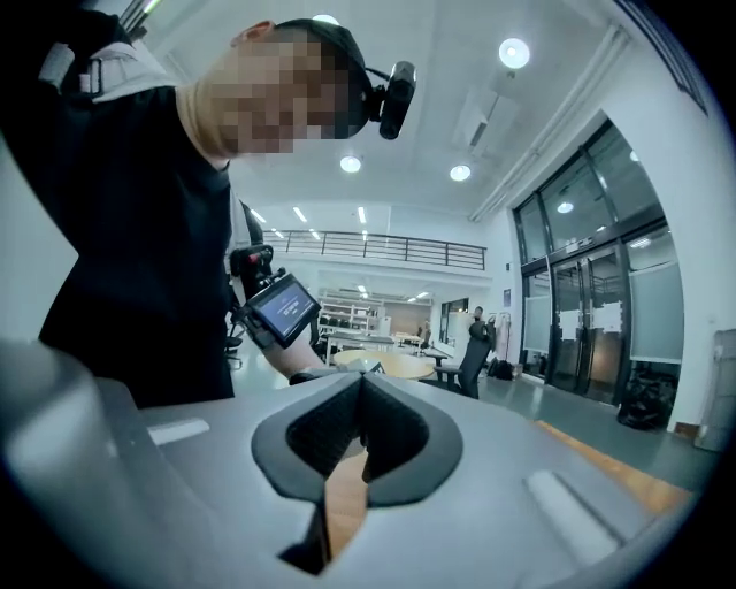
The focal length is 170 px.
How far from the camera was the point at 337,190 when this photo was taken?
408.5cm

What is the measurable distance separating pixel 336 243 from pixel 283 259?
1.62 meters

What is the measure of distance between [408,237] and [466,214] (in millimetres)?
1897

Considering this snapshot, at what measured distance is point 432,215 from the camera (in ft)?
14.36

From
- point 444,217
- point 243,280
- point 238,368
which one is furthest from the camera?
point 444,217

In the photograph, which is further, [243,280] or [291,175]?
[291,175]

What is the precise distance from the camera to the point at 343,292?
4940 millimetres

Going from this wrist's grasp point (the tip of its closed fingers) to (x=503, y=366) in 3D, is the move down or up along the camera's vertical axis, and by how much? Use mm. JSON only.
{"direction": "down", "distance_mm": 1505}

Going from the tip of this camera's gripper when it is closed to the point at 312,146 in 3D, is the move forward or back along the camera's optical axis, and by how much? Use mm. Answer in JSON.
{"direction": "forward", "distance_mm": 2907}

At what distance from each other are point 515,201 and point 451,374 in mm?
4263

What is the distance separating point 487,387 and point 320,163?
5.65m

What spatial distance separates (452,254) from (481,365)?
364.4 cm

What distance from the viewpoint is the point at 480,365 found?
119.2cm

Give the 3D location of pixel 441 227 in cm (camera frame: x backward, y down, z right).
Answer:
(-432.2, -165.9, 207.9)

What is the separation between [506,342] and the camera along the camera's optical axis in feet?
9.98

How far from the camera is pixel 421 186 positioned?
12.565ft

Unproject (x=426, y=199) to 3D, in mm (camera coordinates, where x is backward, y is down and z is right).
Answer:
(-4141, -2340, 1637)

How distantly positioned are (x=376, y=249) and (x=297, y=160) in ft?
9.52

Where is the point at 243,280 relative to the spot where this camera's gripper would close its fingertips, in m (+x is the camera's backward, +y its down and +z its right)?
(-0.116, -0.066, -0.165)

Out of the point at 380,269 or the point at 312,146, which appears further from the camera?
the point at 380,269

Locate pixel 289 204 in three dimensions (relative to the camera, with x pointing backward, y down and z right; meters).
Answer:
(-4.393, -2.368, -2.066)

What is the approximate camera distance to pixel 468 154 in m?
2.80

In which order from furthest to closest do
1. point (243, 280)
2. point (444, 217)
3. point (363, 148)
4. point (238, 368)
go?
point (444, 217) → point (363, 148) → point (238, 368) → point (243, 280)

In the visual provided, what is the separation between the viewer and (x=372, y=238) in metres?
4.68

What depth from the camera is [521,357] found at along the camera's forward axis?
278.3 cm

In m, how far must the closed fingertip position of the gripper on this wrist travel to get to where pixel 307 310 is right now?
0.19

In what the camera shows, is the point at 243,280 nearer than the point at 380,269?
Yes
